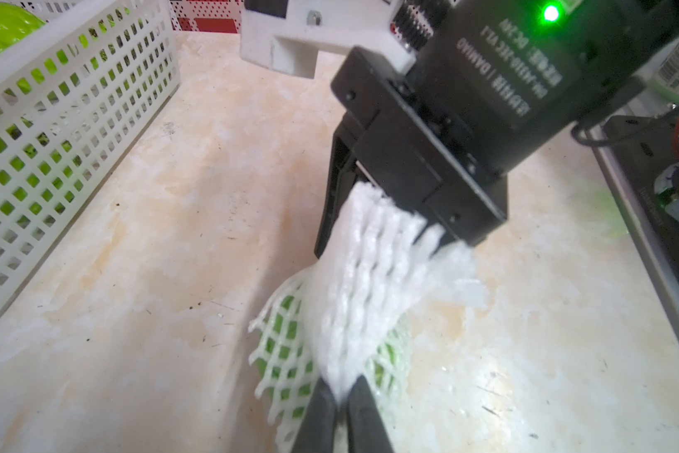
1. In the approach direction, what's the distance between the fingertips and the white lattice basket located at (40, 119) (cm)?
12.2 cm from the fingertips.
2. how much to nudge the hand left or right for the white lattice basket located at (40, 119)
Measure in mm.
185 mm to the left, roughly.
